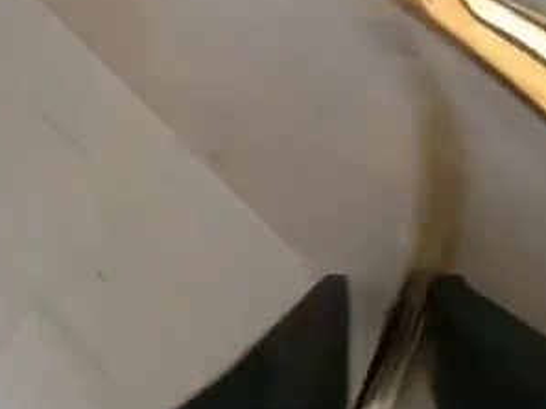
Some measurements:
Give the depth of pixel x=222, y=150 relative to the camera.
12.8 centimetres.
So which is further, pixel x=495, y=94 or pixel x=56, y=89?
Pixel x=56, y=89.
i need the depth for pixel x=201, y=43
13.3 centimetres.
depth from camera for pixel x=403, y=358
10.9 centimetres.
